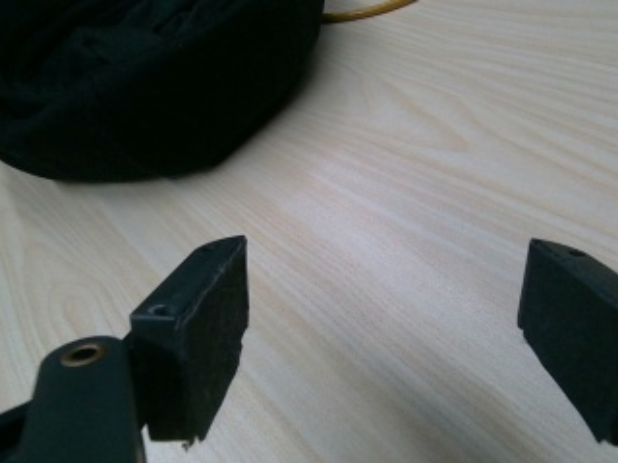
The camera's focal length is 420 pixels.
From the surface at column 306, row 367, how far is the hat located at column 128, row 78? Round it. Spell it out. Six inches.
What's the as-the-crow-flies distance from the surface at column 479, row 435 to the surface at column 82, row 326? Round it. Spell it out. Six inches.
How far into the scene is the hat located at column 128, row 78, counting from the camera? Round it. Spell it out. Seven inches.
